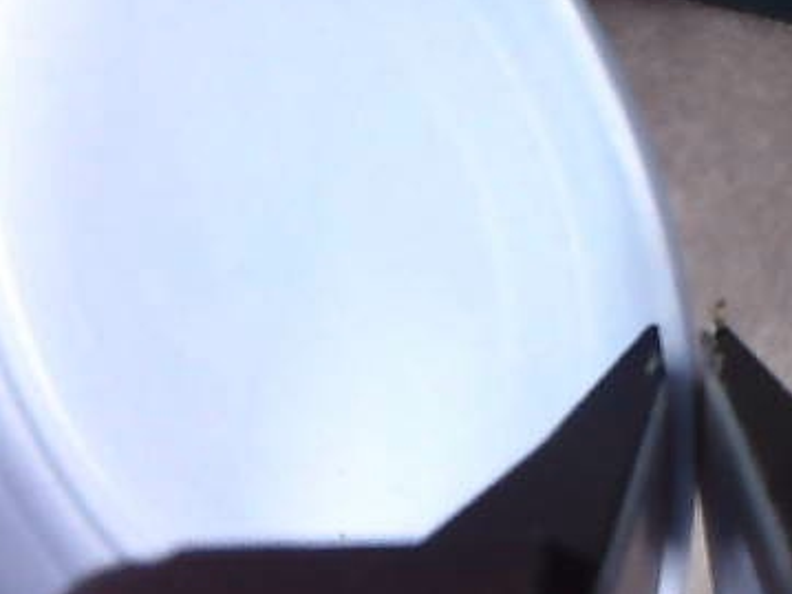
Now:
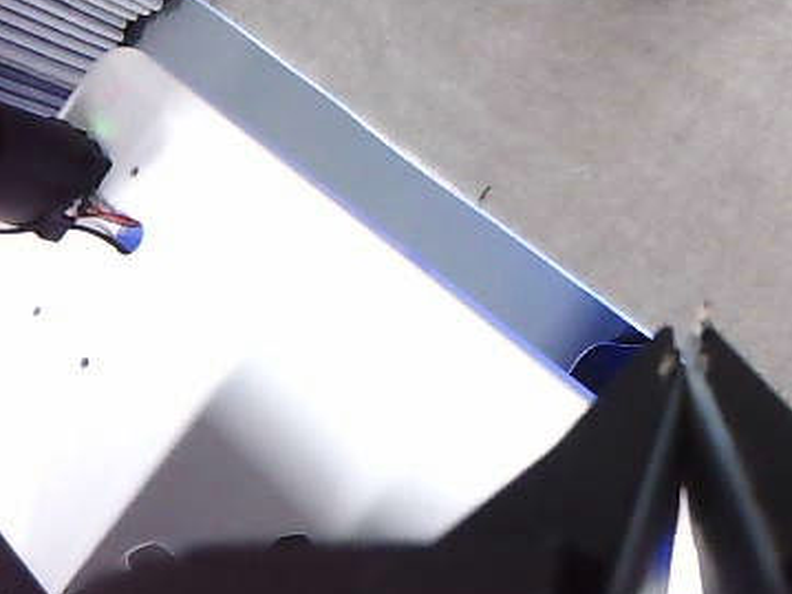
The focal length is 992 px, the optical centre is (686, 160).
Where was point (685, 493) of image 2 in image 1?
on the gripper
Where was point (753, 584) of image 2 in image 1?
on the gripper
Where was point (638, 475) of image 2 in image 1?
on the gripper
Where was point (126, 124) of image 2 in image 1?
out of view
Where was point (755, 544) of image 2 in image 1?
on the gripper
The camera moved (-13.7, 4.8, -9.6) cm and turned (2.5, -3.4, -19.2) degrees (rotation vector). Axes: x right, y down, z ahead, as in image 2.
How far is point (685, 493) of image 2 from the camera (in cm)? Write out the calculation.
Match in image 1: it moves with the camera, so can't triangulate
Depth ≈ 11.9 cm
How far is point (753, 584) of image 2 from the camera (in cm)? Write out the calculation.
Match in image 1: it moves with the camera, so can't triangulate
Depth ≈ 8.4 cm
